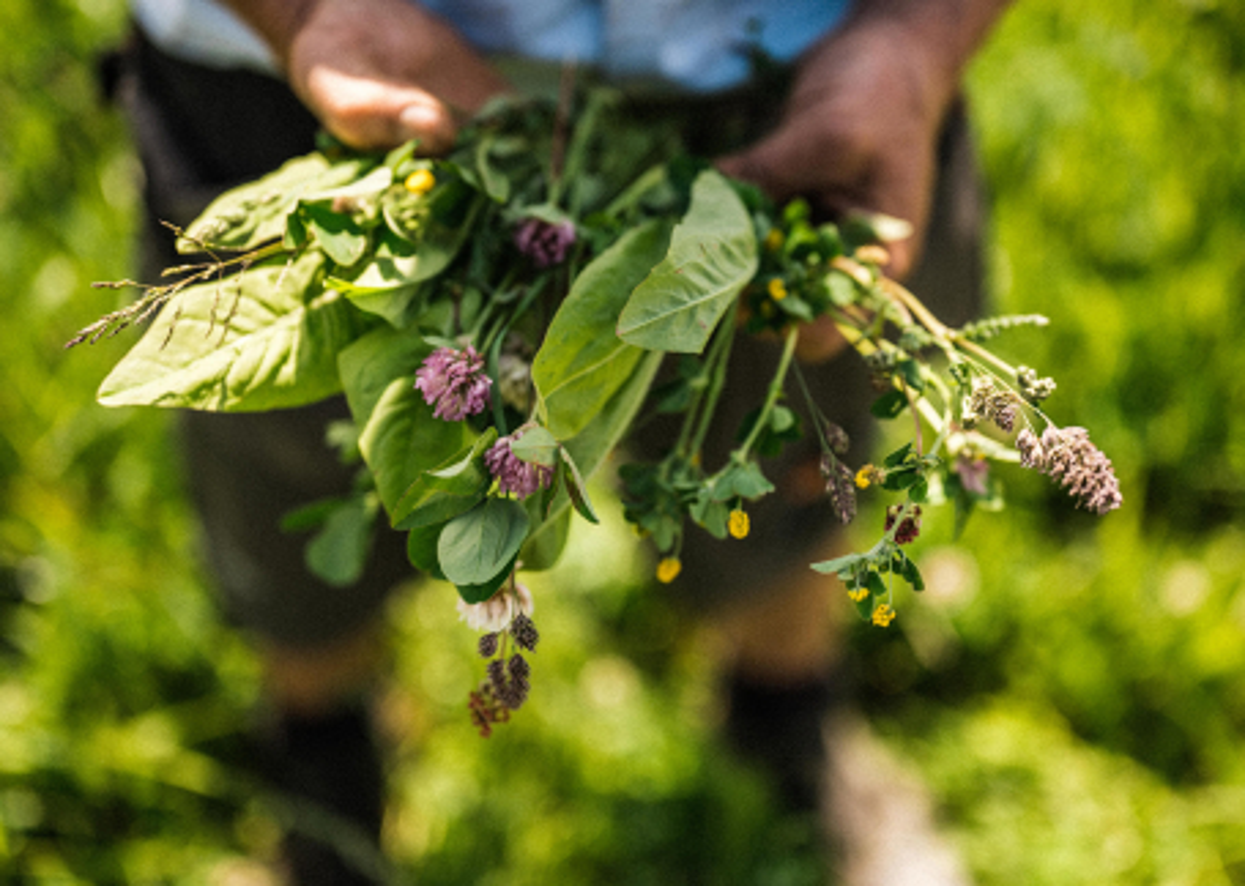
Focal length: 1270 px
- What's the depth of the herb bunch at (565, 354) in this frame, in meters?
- 0.397 m.
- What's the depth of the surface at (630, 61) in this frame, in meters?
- 0.549 m.
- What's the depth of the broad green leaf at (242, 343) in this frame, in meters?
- 0.416 m.
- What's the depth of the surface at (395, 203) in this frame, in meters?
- 0.441 m.
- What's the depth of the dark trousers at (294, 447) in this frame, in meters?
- 0.610 m.
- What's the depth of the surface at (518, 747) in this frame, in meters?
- 0.859 m.
